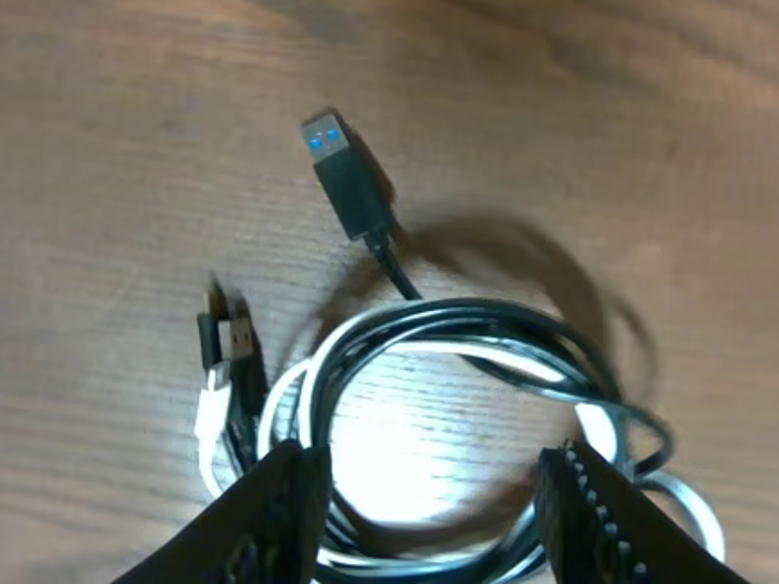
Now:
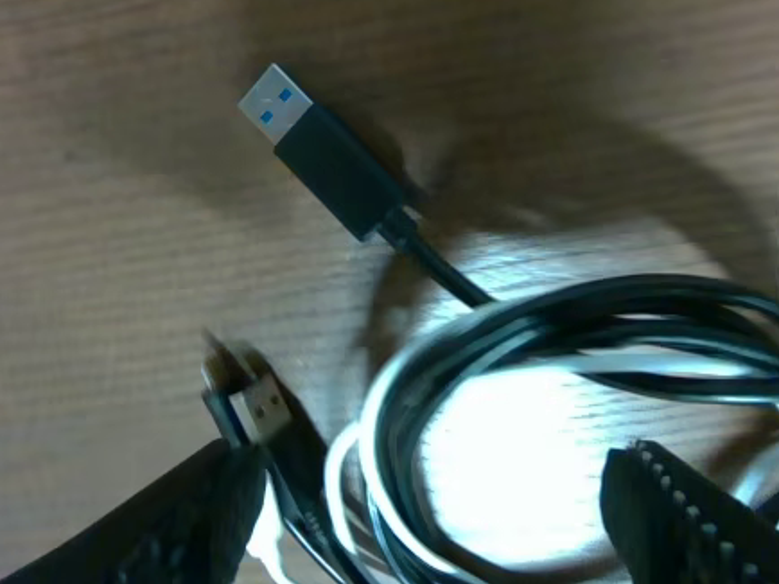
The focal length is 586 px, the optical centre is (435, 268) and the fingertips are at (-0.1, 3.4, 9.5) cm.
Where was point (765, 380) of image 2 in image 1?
[573, 387]
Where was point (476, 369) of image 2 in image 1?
[402, 338]
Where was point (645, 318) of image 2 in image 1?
[514, 337]
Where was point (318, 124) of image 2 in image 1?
[348, 159]
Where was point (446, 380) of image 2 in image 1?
[379, 342]
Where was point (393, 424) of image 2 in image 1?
[331, 368]
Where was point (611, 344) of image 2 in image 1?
[492, 340]
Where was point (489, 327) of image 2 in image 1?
[420, 310]
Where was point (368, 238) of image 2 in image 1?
[355, 240]
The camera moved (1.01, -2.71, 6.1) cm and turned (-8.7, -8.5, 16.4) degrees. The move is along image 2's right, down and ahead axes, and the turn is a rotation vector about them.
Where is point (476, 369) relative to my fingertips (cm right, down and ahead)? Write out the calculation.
Match in image 1: (402, 338)
Lens distortion: small
Corrected for the turn = (402, 338) rotated by (8.7, 8.5, -16.4) degrees = (496, 244)
Parallax in y = 244 − 369 = -125 px
Pixels from centre = 244 − 268 = -24 px
Depth = (focal length × move down − pixels from centre × move ahead) ÷ parallax = (586 × (-2.71) − (-24) × 6.1) ÷ (-125) = (-1588.06 − (-146.4)) ÷ (-125) = -1441.66 ÷ (-125) = 11.5 cm
Right of the camera = (x − centre x) × depth ÷ focal length = (476 − 435) × 11.5 ÷ 586 = 0.8 cm
Down from the camera = (y − centre y) × depth ÷ focal length = (369 − 268) × 11.5 ÷ 586 = 2.0 cm
From the fingertips = (right, down, depth) − fingertips = (0.8, 2.0, 11.5) − (-0.1, 3.4, 9.5) = (0.9, -1.4, 2.0) cm
Is that point where the fingertips would close? no
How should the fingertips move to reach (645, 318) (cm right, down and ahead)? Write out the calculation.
Match in image 1: (514, 337)
Lens distortion: small
Corrected for the turn = (514, 337) rotated by (8.7, 8.5, -16.4) degrees = (608, 211)
Parallax in y = 211 − 318 = -107 px
Pixels from centre = 211 − 268 = -57 px
Depth = (focal length × move down − pixels from centre × move ahead) ÷ parallax = (586 × (-2.71) − (-57) × 6.1) ÷ (-107) = (-1588.06 − (-347.7)) ÷ (-107) = -1240.36 ÷ (-107) = 11.6 cm
Right of the camera = (x − centre x) × depth ÷ focal length = (645 − 435) × 11.6 ÷ 586 = 4.2 cm
Down from the camera = (y − centre y) × depth ÷ focal length = (318 − 268) × 11.6 ÷ 586 = 1.0 cm
From the fingertips = (right, down, depth) − fingertips = (4.2, 1.0, 11.6) − (-0.1, 3.4, 9.5) = (4.3, -2.4, 2.1) cm
Is that point where the fingertips would close? no
